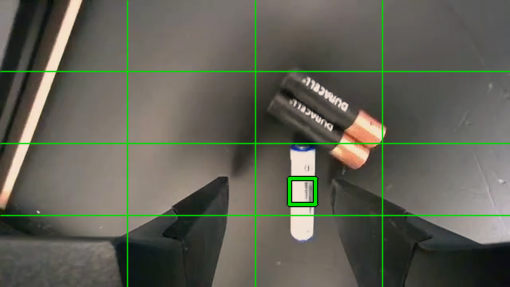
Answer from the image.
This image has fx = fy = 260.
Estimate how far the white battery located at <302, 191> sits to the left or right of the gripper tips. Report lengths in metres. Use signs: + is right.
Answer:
+0.008
